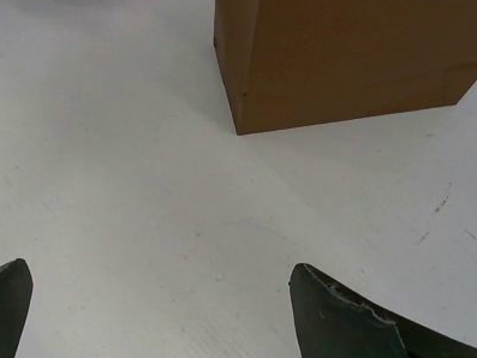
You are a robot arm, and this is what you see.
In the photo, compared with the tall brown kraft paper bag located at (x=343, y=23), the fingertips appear lower.
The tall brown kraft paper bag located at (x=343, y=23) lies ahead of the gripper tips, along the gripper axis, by 0.224 m.
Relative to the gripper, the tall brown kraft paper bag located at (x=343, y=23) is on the right.
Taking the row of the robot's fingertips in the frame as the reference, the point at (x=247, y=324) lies below it.
